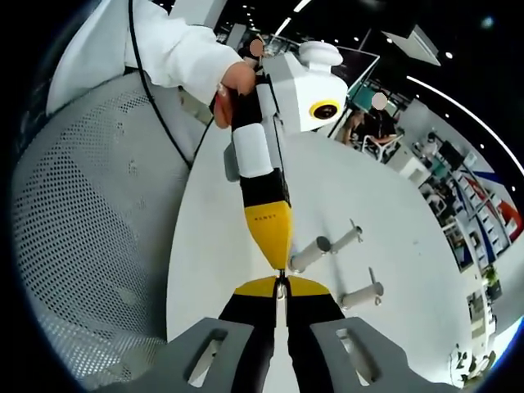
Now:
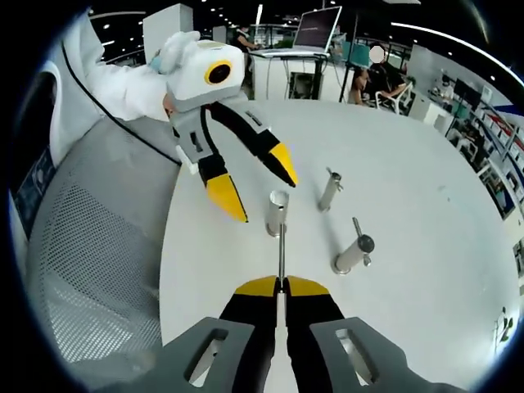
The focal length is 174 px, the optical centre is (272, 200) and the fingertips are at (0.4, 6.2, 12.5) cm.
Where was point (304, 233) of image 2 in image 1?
[318, 271]
